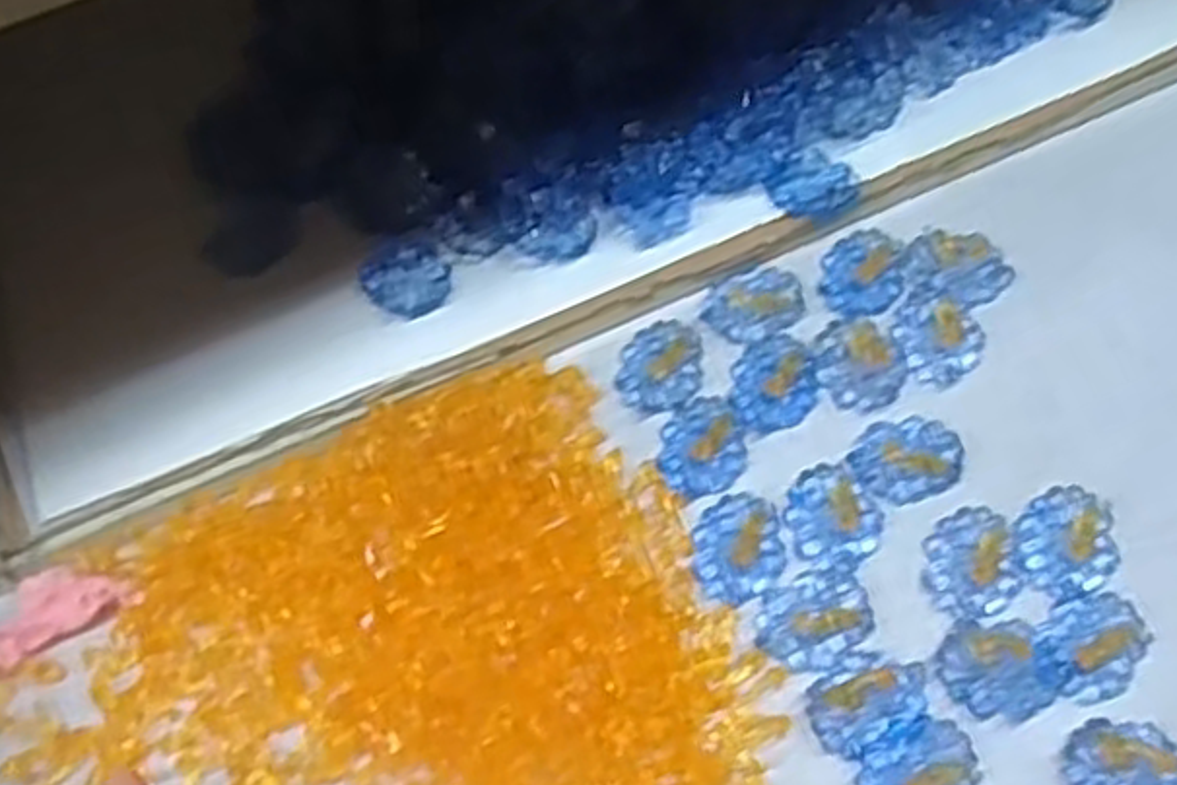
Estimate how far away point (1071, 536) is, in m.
0.404
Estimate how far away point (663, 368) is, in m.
0.453
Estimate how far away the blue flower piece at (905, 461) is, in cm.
42.6
